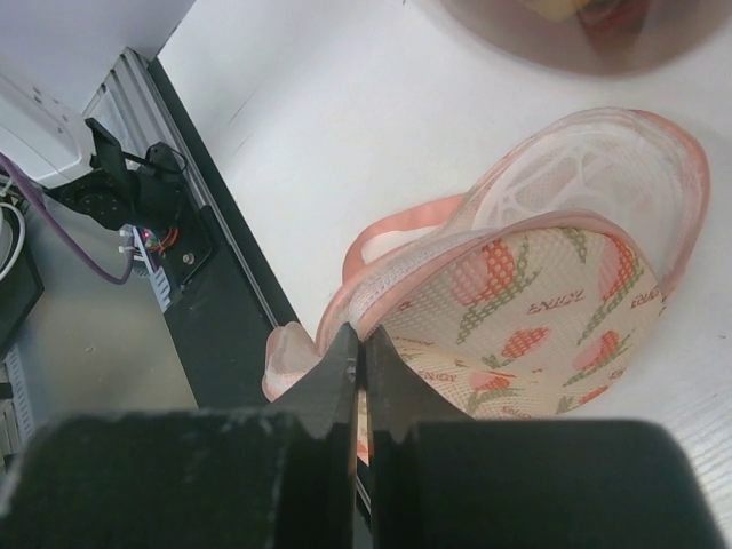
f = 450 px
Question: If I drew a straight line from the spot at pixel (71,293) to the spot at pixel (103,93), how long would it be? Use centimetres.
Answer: 31.9 cm

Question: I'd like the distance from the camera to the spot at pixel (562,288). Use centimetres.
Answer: 17.1 cm

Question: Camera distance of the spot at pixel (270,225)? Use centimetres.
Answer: 47.8 cm

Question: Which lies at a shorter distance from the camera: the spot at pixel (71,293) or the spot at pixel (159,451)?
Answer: The spot at pixel (159,451)

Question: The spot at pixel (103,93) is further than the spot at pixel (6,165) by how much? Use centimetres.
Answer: 30.5 cm

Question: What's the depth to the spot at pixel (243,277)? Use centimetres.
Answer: 48.8 cm

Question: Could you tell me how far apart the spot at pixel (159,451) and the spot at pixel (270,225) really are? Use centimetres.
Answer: 46.0 cm

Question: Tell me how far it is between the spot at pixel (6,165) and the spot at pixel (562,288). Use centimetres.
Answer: 46.7 cm

